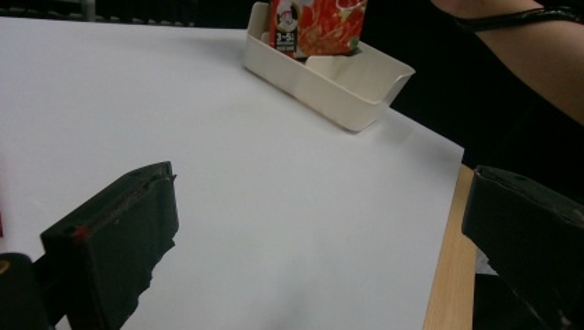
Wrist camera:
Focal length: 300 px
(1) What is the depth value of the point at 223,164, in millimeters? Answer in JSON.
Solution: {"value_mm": 257}
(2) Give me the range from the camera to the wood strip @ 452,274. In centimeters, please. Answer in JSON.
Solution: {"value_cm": 25.3}
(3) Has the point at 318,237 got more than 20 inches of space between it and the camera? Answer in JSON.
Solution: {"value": false}
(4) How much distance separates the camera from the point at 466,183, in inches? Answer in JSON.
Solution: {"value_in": 16.8}
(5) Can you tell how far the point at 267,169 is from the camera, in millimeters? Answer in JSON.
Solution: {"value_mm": 274}
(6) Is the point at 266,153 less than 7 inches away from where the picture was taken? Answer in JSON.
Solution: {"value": false}
